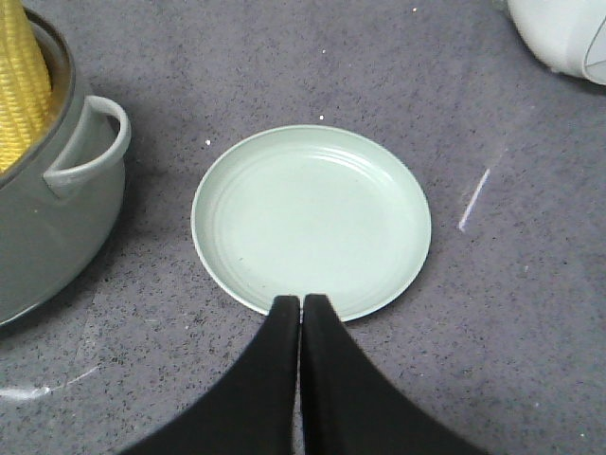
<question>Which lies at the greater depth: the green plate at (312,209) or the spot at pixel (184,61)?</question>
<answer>the spot at pixel (184,61)</answer>
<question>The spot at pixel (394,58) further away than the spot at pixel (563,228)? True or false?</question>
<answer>true</answer>
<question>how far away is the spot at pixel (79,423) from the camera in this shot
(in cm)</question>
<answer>31.9 centimetres</answer>
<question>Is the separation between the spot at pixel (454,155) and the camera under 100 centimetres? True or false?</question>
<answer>true</answer>
